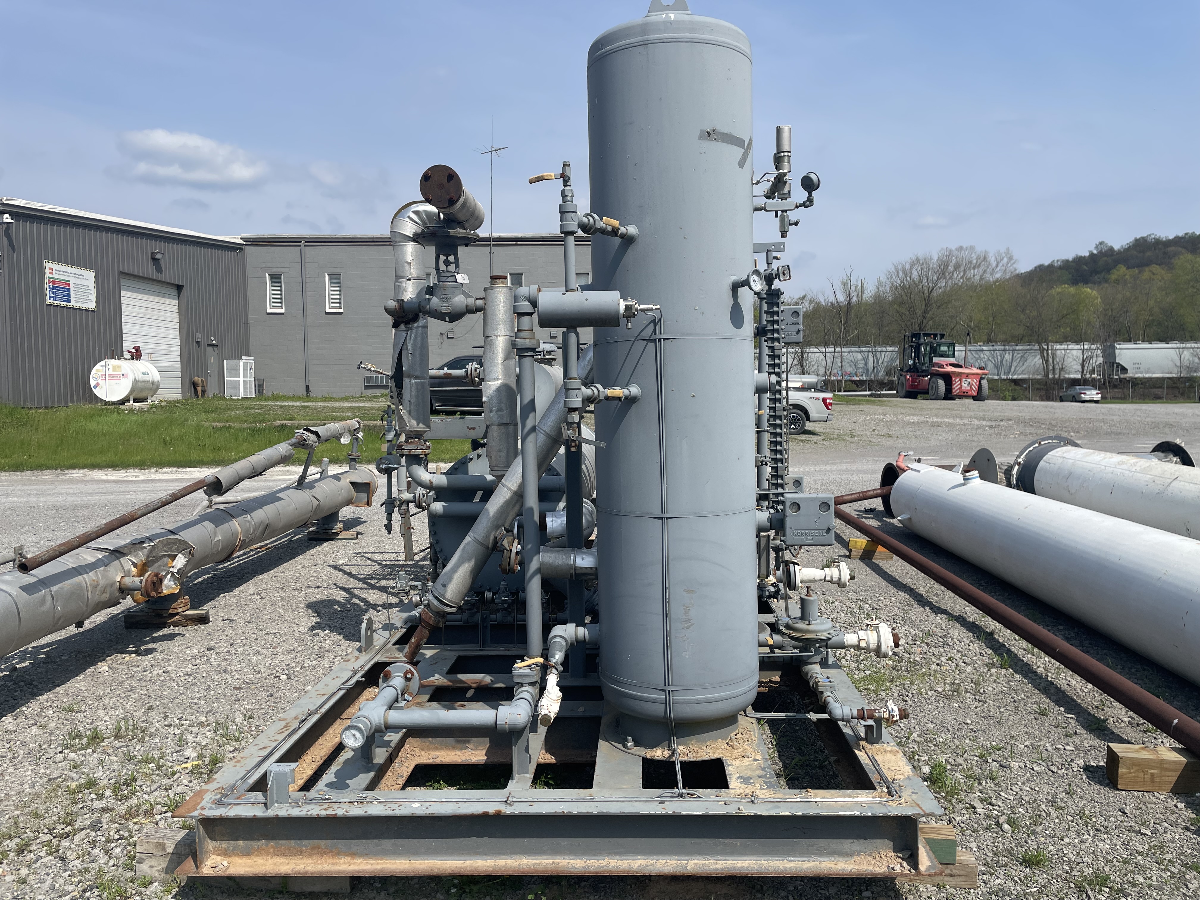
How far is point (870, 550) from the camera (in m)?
8.255
